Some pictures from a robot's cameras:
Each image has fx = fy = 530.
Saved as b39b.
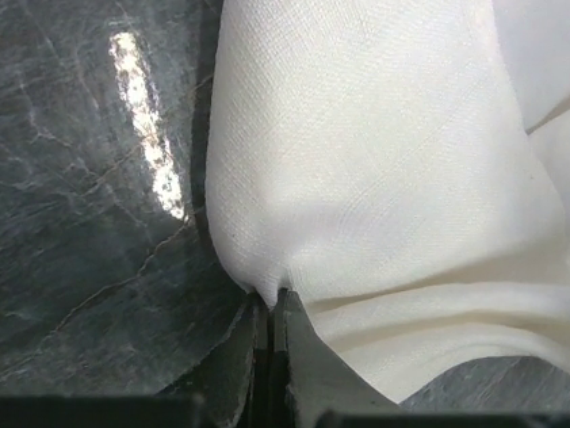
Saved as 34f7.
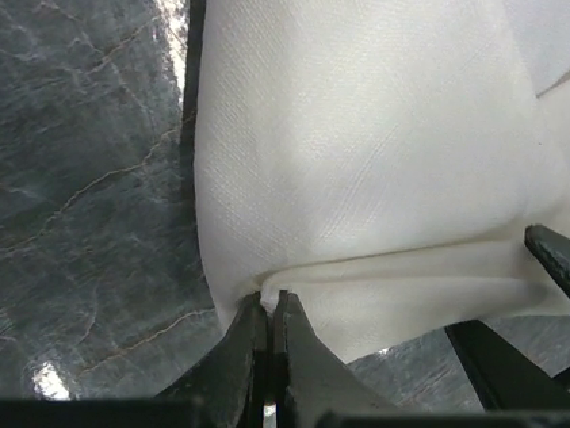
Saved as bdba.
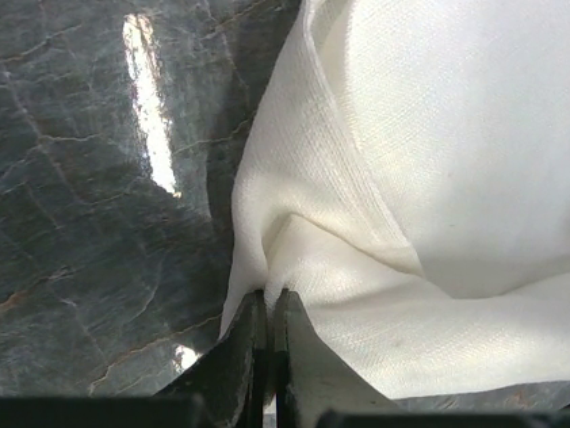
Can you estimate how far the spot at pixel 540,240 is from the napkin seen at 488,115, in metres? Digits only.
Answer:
0.075
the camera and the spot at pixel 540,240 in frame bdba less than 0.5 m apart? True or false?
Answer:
True
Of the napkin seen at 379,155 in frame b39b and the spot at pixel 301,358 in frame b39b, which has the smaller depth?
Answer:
spot at pixel 301,358 in frame b39b
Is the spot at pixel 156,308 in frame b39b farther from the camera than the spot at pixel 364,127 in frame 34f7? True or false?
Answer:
False
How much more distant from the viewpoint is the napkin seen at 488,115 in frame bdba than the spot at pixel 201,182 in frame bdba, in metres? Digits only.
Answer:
0.046
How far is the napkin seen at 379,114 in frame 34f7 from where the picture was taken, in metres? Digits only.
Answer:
0.157
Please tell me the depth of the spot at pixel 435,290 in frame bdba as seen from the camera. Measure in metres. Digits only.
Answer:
0.184
